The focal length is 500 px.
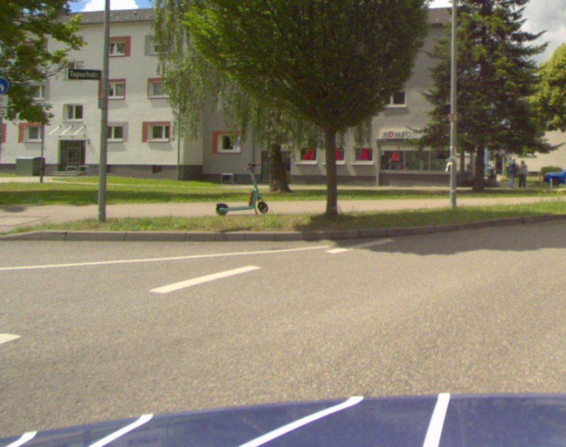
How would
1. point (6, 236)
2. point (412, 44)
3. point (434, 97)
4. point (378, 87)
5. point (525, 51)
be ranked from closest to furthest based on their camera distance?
point (412, 44), point (378, 87), point (6, 236), point (525, 51), point (434, 97)

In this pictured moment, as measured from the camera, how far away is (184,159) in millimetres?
34144

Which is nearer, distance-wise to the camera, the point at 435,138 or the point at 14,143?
the point at 435,138

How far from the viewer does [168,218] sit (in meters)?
13.1

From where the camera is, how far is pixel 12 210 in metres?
14.3

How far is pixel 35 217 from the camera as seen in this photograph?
13.5 metres

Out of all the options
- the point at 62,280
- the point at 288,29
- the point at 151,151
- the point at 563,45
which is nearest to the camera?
the point at 62,280

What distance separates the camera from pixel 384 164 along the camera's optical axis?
29.8 metres

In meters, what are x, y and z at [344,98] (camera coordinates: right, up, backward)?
(1.20, 2.38, -9.53)

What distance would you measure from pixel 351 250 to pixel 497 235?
2.76 m

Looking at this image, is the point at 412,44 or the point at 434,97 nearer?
the point at 412,44

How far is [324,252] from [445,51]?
56.9ft

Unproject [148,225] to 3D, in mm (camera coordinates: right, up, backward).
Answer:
(-2474, 38, -11698)

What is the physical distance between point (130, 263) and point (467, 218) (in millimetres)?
6184

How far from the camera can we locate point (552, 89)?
130 ft

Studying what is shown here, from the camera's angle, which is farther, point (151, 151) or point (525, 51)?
point (151, 151)

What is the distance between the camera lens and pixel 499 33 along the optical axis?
67.3 feet

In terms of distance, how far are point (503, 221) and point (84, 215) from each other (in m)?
9.68

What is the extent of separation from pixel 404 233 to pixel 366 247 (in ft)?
3.91

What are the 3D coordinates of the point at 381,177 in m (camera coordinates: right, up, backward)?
(6.05, 2.66, -29.84)

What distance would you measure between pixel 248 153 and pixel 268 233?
24.5 metres

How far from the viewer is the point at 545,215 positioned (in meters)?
10.6

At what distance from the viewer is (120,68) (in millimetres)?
35690
